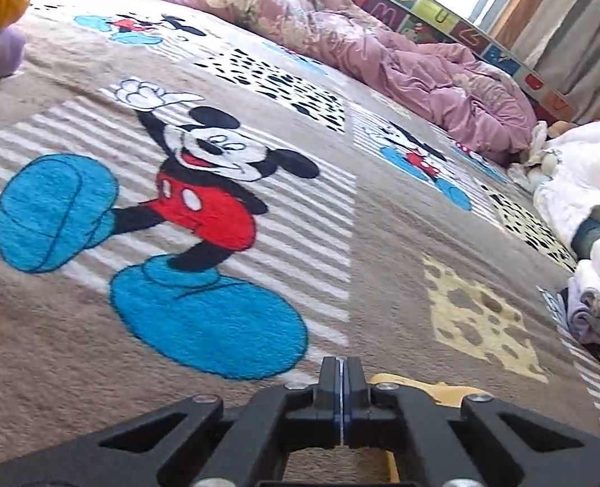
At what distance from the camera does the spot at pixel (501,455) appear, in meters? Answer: I'd estimate 0.067 m.
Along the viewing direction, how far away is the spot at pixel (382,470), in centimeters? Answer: 18.5 cm from the camera.
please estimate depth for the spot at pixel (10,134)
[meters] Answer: 0.261 m, roughly.
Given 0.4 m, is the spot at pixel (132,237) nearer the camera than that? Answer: yes
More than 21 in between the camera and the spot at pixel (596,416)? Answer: no
